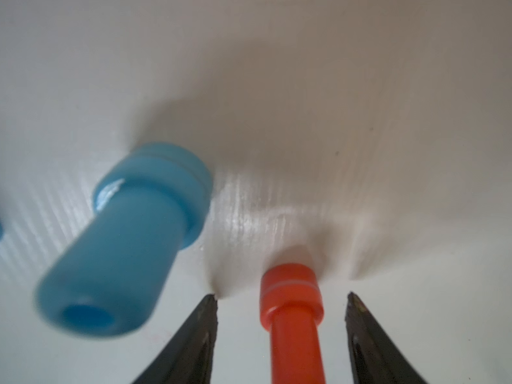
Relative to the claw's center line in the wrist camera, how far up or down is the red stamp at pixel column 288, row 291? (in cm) 1.8 up
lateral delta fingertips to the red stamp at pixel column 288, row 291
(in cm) 0.3 right
